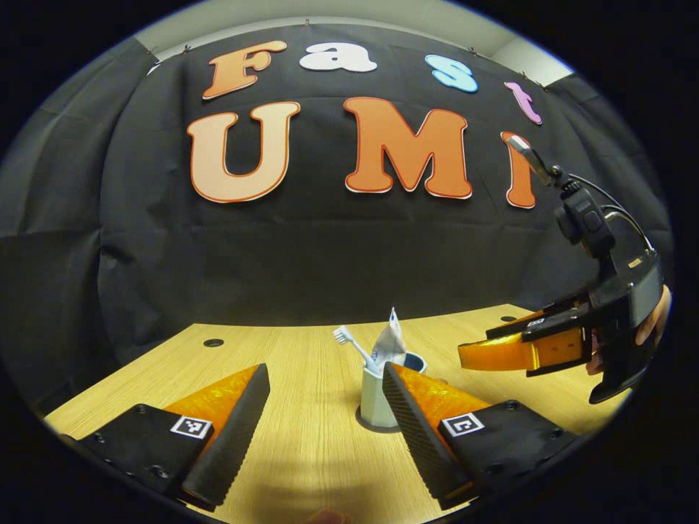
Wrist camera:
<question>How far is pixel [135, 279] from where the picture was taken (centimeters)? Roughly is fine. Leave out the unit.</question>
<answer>44</answer>
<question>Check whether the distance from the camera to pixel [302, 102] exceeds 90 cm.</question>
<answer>no</answer>
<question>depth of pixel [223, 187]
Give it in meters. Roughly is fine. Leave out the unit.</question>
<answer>0.52</answer>
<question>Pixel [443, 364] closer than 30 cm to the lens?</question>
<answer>no</answer>
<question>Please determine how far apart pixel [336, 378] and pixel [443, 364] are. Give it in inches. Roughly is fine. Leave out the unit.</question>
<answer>8</answer>
